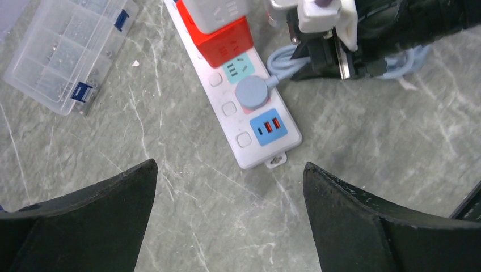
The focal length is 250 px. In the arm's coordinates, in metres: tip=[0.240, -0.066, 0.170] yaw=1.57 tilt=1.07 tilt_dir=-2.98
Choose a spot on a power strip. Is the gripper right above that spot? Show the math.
Power strip: pixel (261, 130)
Going straight down, the gripper lands at: (269, 171)
Gap right in the picture ≈ -0.005 m
Gap up in the picture ≈ 0.046 m
Picture right, in the arm's axes = (cos(yaw), sin(yaw)) = (cos(1.57), sin(1.57)) = (0.001, 1.000)
Picture up, in the arm's axes = (-sin(yaw), cos(yaw)) = (-1.000, 0.001)
Move = gap right × picture right + gap up × picture up = -0.005 × (0.001, 1.000) + 0.046 × (-1.000, 0.001) = (-0.046, -0.005) m
New position = tip + move = (0.240, -0.066) + (-0.046, -0.005) = (0.194, -0.071) m
Length of the move = √((-0.046)² + (-0.005)²) = 0.046 m
Lined up (within 0.02 m)? 0.046 ≥ 0.02, so no
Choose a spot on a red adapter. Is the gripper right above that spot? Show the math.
Red adapter: pixel (223, 45)
Going straight down, the gripper lands at: (269, 171)
Gap right in the picture ≈ -0.038 m
Gap up in the picture ≈ 0.133 m
Picture right, in the arm's axes = (cos(yaw), sin(yaw)) = (cos(1.57), sin(1.57)) = (0.001, 1.000)
Picture up, in the arm's axes = (-sin(yaw), cos(yaw)) = (-1.000, 0.001)
Move = gap right × picture right + gap up × picture up = -0.038 × (0.001, 1.000) + 0.133 × (-1.000, 0.001) = (-0.133, -0.038) m
New position = tip + move = (0.240, -0.066) + (-0.133, -0.038) = (0.107, -0.104) m
Length of the move = √((-0.133)² + (-0.038)²) = 0.138 m
Lined up (within 0.02 m)? 0.138 ≥ 0.02, so no
